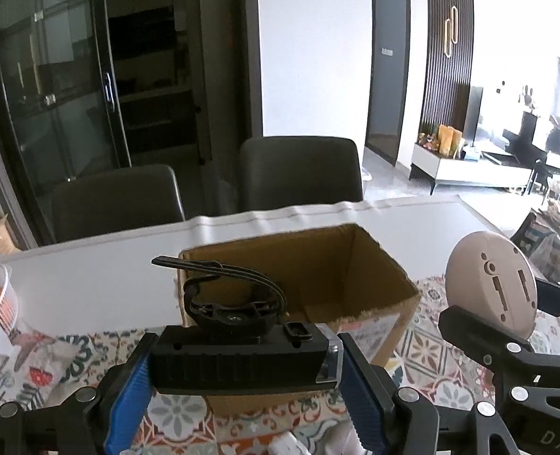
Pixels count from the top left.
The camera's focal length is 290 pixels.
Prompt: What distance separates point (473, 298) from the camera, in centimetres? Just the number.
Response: 11.7

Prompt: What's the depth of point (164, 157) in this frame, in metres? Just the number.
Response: 3.036

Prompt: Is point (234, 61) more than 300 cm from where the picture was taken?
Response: nope

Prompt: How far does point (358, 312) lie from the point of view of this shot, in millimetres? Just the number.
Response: 405

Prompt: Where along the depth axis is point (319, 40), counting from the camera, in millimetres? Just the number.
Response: 1244

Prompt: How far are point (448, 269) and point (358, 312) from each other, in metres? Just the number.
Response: 0.286

